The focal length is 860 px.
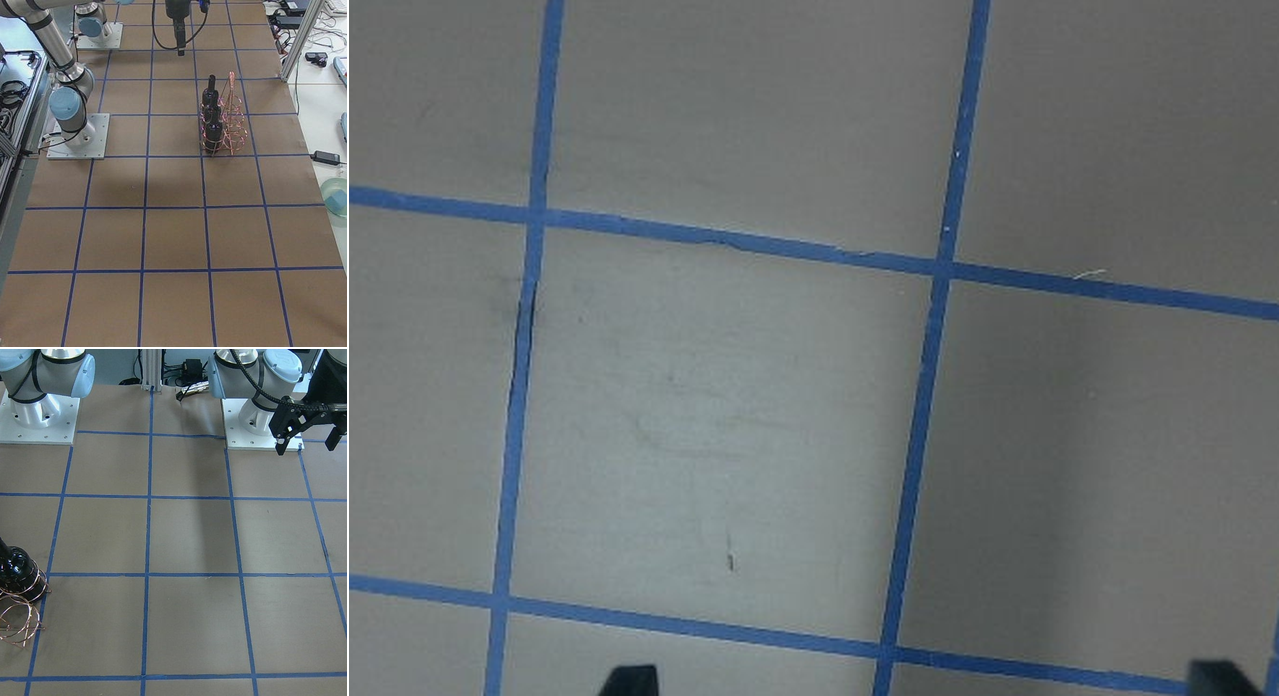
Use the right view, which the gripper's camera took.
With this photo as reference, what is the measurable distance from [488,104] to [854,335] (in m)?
0.252

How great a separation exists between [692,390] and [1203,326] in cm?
30.7

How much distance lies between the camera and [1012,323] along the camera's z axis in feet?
1.667

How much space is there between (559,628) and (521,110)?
0.313m

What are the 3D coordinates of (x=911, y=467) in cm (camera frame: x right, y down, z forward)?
(5.9, 7.3, 51.8)

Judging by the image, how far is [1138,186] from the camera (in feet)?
1.632

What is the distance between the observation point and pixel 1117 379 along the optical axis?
508 millimetres

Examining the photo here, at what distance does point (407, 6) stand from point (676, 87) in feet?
0.526

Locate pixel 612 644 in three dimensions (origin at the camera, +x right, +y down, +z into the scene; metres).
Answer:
(-0.125, 0.185, 0.537)

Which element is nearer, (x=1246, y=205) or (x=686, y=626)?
(x=1246, y=205)

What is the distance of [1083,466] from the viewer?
0.513m

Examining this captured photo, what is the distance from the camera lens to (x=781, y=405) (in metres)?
0.519

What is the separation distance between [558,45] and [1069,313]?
0.335 m

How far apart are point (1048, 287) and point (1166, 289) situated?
6.9 centimetres

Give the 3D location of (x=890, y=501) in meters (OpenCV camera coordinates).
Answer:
(0.046, 0.094, 0.521)

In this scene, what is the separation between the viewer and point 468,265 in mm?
521

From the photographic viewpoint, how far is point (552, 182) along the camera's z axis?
51.4 centimetres

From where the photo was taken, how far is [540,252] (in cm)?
51.8

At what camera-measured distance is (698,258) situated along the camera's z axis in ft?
1.686
